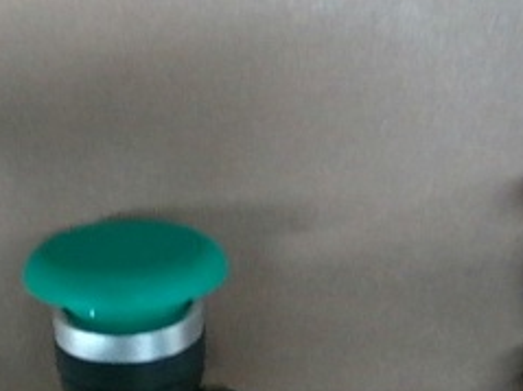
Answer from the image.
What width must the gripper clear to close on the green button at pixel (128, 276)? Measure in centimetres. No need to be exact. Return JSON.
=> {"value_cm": 4}
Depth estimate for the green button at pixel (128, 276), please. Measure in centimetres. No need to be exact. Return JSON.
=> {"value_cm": 15}
